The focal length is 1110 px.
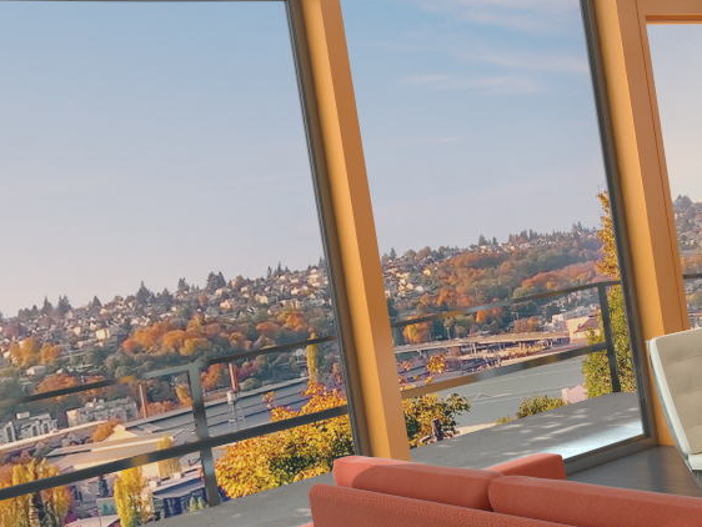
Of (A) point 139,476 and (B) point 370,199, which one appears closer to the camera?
(A) point 139,476

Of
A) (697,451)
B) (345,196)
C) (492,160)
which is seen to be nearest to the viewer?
(697,451)

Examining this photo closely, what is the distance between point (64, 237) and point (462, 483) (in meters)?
2.77

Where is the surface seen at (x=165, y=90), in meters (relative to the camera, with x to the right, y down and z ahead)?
(-0.81, -0.76, 4.97)

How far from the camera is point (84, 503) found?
464 centimetres

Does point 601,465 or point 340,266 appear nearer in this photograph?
point 340,266

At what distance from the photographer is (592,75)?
6344 mm

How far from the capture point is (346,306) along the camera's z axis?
5332 millimetres

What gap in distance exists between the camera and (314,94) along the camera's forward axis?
5.33m

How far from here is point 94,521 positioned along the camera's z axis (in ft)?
15.3

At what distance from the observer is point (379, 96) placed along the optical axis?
557 centimetres

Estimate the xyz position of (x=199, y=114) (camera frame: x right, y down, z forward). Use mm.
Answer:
(-678, -669, 5048)

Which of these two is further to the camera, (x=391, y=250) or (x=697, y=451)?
(x=391, y=250)

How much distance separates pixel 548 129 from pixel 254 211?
6.27ft

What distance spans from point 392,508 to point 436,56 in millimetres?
3689

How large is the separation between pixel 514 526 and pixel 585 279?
13.9 ft

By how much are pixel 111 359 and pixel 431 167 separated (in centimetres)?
193

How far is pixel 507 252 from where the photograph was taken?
5920 millimetres

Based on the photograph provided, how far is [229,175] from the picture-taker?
5.10 m

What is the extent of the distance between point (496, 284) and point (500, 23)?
1.43 m

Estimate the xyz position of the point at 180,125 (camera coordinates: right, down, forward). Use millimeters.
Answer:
(-753, -612, 4997)

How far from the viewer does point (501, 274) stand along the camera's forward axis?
589cm

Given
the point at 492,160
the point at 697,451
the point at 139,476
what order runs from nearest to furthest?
the point at 697,451, the point at 139,476, the point at 492,160
